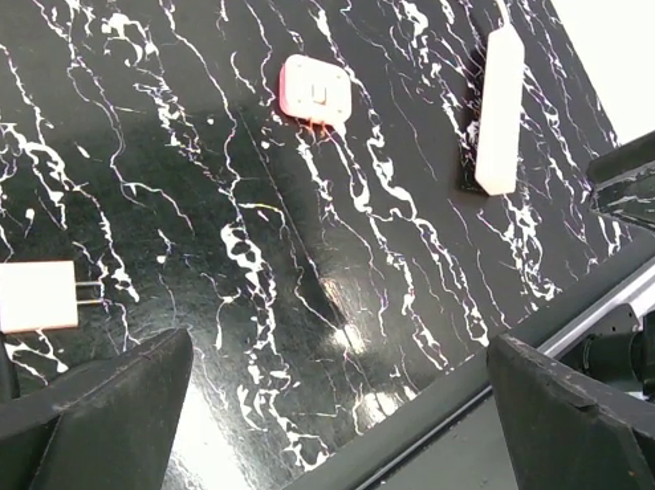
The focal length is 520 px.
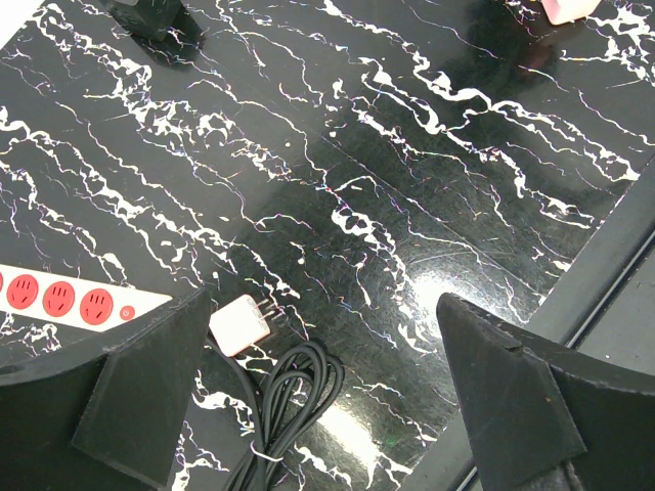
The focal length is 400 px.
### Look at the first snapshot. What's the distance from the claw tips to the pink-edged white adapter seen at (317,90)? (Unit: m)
0.369

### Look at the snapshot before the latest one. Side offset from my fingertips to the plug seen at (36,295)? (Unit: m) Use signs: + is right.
-0.191

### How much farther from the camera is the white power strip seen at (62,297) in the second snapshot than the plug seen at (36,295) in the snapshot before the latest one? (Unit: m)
0.079

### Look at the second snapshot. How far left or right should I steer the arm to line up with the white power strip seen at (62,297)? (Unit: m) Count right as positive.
-0.267

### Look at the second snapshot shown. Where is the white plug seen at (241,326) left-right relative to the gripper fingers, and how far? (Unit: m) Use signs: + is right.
-0.079

